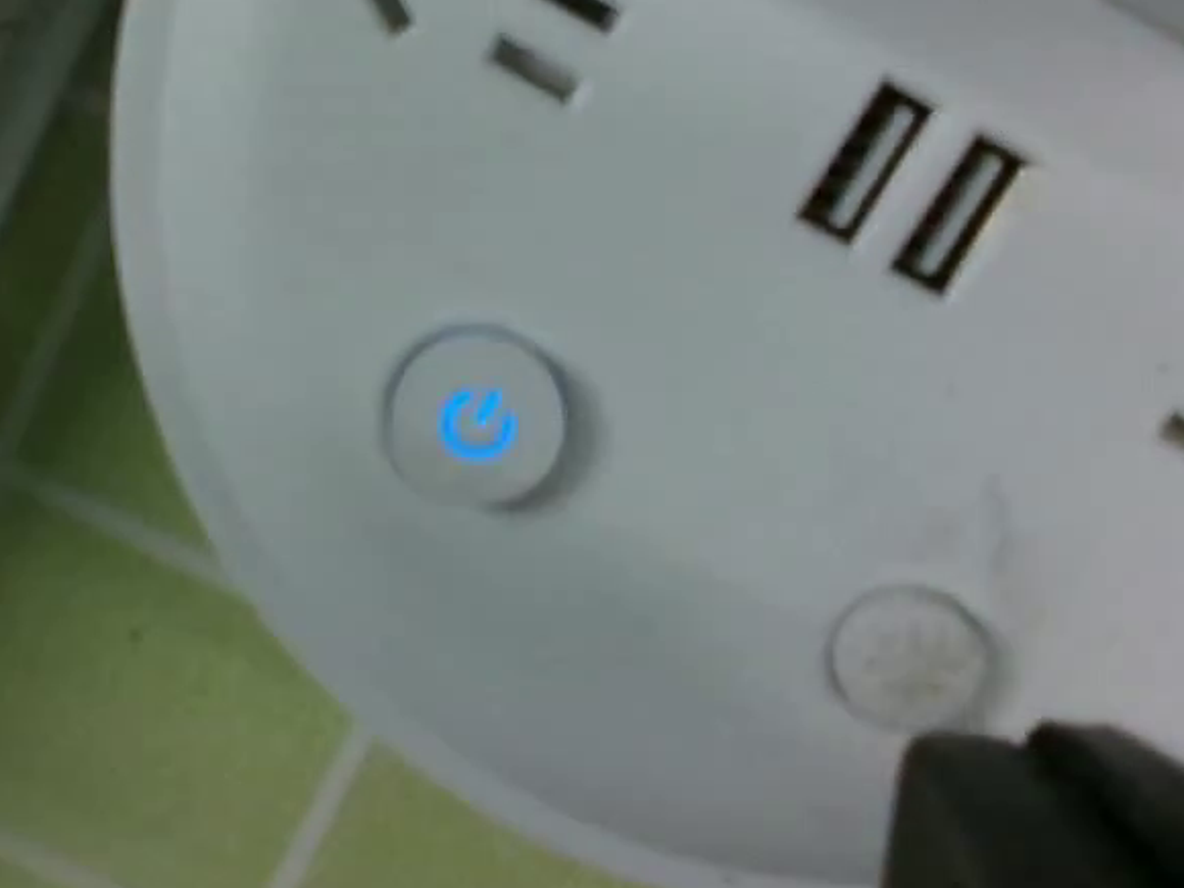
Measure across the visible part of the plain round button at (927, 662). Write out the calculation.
Physical size ≈ 1.4 cm
Endpoints: (825, 662), (993, 662)
Size in pixels = 993 − 825 = 168 px
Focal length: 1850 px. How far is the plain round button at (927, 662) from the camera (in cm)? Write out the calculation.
Distance = focal length × physical size ÷ size in pixels = 1850 × 1.4 ÷ 168 = 15.4 cm
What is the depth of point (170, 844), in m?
0.202
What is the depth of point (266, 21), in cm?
15.3
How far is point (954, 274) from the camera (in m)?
0.151
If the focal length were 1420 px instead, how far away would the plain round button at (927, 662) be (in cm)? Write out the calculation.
Distance = focal length × physical size ÷ size in pixels = 1420 × 1.4 ÷ 168 = 11.8 cm
